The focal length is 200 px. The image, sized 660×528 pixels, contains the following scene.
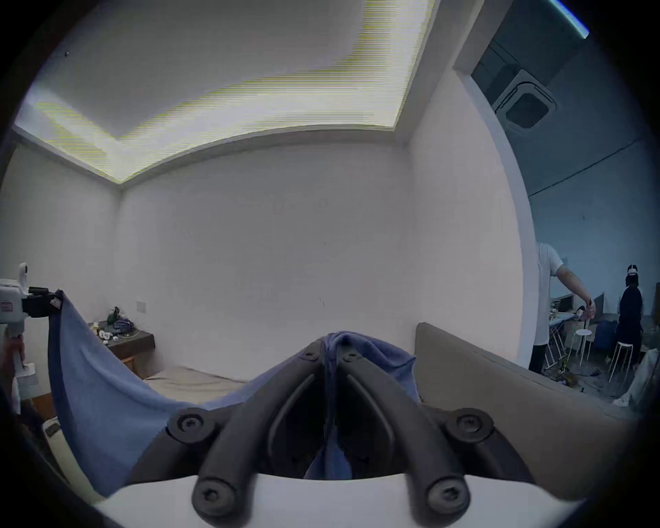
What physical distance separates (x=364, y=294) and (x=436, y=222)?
0.655m

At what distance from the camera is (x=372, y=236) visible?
1.295 m

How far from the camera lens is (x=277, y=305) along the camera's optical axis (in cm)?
128.0

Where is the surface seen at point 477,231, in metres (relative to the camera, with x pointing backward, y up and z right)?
(-0.688, 0.142, 0.641)

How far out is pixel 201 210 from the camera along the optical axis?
4.439 ft

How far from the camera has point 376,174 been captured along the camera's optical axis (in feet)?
4.351

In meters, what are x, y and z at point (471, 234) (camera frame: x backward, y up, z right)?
(-0.730, 0.137, 0.643)

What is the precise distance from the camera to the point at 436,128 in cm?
86.9

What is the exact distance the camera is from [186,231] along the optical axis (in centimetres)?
134.5

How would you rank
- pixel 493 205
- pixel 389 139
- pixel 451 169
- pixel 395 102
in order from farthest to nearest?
1. pixel 389 139
2. pixel 395 102
3. pixel 451 169
4. pixel 493 205

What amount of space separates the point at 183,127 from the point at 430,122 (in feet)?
6.301

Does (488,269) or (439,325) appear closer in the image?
(488,269)

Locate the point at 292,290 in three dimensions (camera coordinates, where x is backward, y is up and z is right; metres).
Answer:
(-1.285, -0.172, -0.253)

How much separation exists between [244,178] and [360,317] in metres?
1.354

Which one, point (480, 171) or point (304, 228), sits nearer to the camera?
point (480, 171)

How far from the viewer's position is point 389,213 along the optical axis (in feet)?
4.271

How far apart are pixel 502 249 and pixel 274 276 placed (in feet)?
4.182

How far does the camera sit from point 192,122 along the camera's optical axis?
42.03 inches

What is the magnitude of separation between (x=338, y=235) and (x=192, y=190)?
1.355 meters

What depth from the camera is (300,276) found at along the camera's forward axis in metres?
1.290

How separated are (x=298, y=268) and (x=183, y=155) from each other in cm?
149.8

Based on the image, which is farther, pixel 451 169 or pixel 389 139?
pixel 389 139

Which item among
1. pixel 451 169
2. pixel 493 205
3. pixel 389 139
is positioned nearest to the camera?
pixel 493 205
